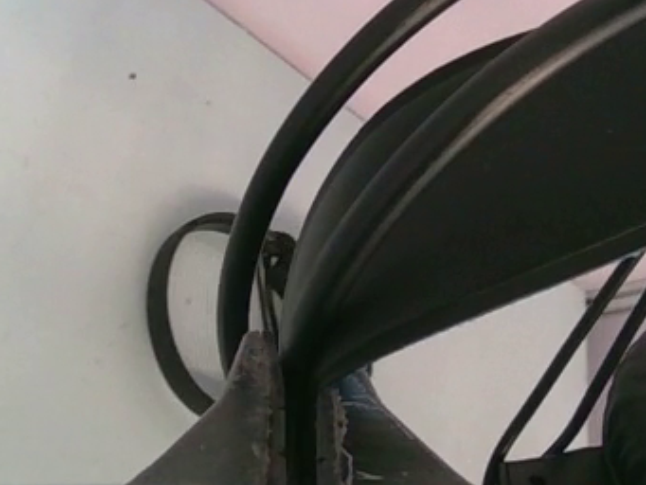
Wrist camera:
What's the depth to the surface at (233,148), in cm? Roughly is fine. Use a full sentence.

From the viewpoint of this photo, the surface at (233,148) is 64 centimetres away.

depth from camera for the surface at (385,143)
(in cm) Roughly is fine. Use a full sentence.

The distance between the lens and the surface at (385,143) is 13 centimetres.

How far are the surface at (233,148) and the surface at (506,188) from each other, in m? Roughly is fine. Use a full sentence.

A straight line from the surface at (233,148) to the surface at (506,188) would be 0.54 metres long.

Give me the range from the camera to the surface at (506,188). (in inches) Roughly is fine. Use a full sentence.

The surface at (506,188) appears at a camera distance of 5 inches.

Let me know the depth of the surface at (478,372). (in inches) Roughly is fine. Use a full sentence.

The surface at (478,372) appears at a camera distance of 32 inches.

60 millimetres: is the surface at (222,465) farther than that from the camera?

Yes.

